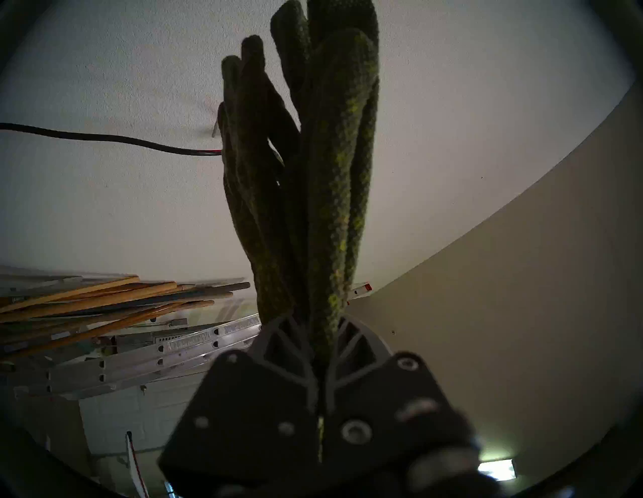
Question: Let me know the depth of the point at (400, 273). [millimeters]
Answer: 2272 mm.

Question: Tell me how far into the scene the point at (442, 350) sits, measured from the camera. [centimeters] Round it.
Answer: 202 cm.

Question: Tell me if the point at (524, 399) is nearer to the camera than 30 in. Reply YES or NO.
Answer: NO.

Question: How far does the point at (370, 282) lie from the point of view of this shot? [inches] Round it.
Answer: 86 in.

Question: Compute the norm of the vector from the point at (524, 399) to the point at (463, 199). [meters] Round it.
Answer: 1.62 m.

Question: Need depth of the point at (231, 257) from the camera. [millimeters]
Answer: 1040 mm.

